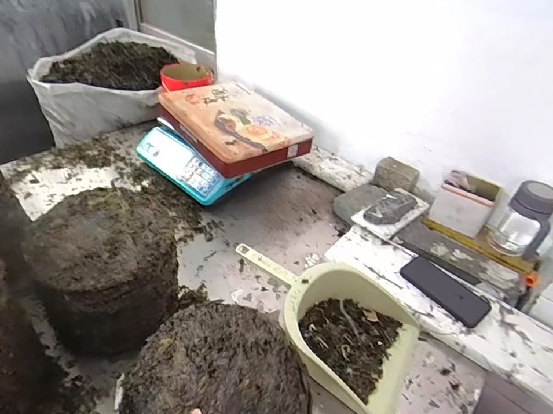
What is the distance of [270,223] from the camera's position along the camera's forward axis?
0.89 meters

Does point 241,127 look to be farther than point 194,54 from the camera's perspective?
No

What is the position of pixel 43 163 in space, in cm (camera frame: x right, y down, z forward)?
(-66.8, -12.5, 99.9)

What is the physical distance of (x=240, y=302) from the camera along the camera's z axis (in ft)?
2.27

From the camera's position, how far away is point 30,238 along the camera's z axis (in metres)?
0.50

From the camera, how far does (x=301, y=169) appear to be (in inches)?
43.64

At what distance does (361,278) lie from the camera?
2.202 ft

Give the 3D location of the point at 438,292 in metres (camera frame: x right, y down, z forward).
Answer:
(0.327, 0.172, 0.709)

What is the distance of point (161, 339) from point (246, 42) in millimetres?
1167

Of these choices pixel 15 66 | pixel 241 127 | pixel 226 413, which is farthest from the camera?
pixel 15 66

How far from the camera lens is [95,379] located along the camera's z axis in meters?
0.55

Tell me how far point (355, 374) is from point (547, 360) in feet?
1.16

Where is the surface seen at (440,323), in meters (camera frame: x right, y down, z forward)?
(0.310, 0.221, 0.665)

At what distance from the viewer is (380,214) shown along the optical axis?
2.754 feet

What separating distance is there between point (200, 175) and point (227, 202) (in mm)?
99

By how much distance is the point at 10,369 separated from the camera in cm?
44.4

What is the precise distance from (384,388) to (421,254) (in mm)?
327

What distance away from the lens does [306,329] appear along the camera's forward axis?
636mm

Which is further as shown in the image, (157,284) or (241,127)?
(241,127)

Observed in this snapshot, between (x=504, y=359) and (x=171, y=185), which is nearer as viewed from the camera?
(x=504, y=359)

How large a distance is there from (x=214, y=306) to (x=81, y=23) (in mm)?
1727

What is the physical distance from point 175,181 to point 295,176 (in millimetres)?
360

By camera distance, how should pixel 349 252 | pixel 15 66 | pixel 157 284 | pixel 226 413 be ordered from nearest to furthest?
pixel 226 413, pixel 157 284, pixel 349 252, pixel 15 66
